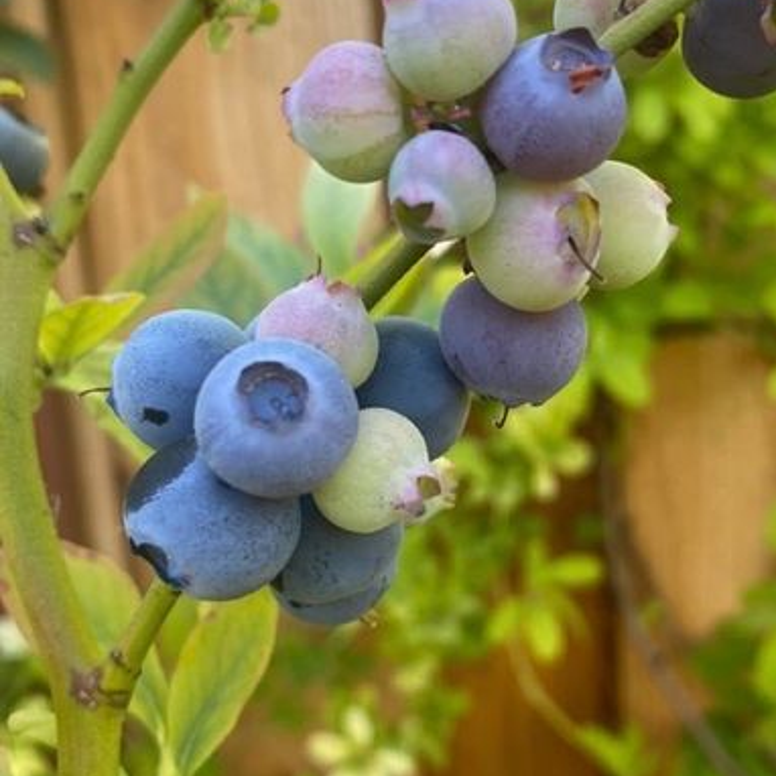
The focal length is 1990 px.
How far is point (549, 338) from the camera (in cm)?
16.7
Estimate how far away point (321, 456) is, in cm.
16.3
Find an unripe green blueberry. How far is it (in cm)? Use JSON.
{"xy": [445, 29], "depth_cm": 15.8}
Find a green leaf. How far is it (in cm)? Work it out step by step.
Pixel: (218, 677)
Endpoints: (179, 774), (256, 592)
Size in pixels = sqrt((256 - 179)**2 + (774 - 592)**2) = 198 px
Real size ~ 2.3 cm
Distance from the camera = focal length * real size / size in pixels = 1990 * 2.3 / 198 = 23.1 cm
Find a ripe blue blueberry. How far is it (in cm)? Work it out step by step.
Pixel: (206, 527)
Endpoints: (128, 488), (283, 565)
Size in pixels = sqrt((283 - 128)**2 + (565 - 488)**2) = 173 px
Real size ~ 1.4 cm
Distance from the camera = focal length * real size / size in pixels = 1990 * 1.4 / 173 = 16.1 cm
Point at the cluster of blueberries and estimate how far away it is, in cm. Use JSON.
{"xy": [482, 177], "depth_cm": 15.8}
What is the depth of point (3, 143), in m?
0.215
